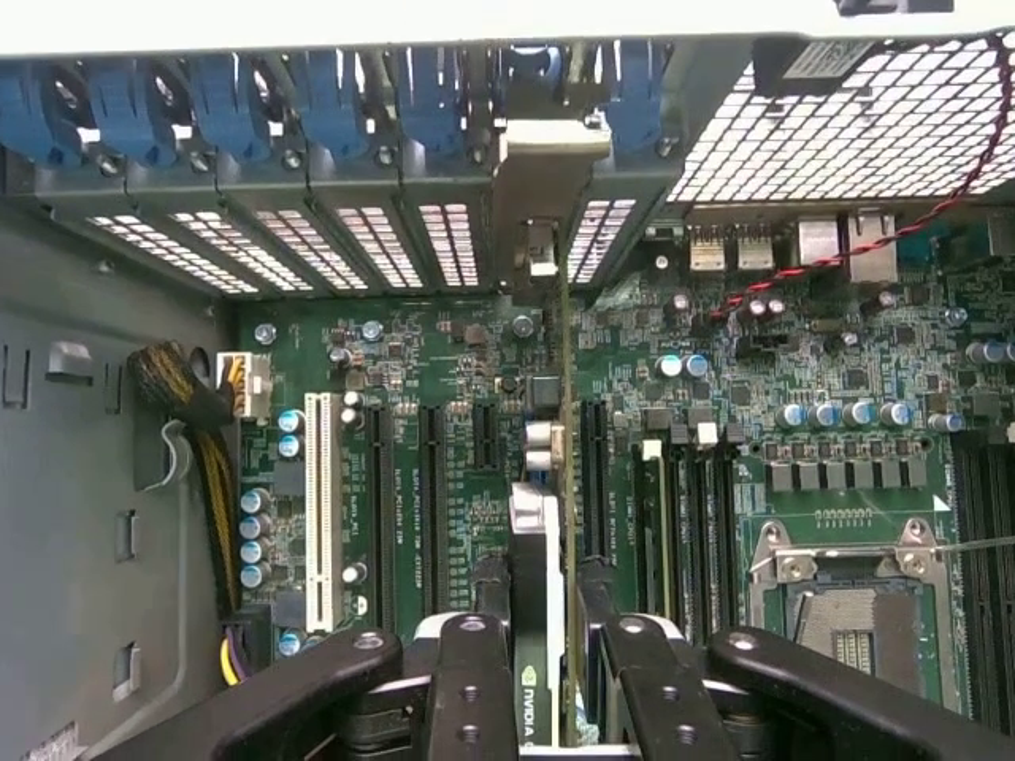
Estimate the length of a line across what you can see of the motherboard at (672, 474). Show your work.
Real span ≈ 29.2 cm
Edge pixels: (243, 474), (1001, 474)
Apparent span = 1001 - 243 = 758 px
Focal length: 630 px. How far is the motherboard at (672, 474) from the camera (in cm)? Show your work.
Distance from the camera = focal length · real span / apparent span = 630 · 29.2 / 758 = 24.3 cm
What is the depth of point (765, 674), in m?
0.093
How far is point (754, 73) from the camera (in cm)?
12.2
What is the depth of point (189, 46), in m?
0.096
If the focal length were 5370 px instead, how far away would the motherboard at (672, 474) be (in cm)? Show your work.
Distance from the camera = focal length · real span / apparent span = 5370 · 29.2 / 758 = 206.9 cm
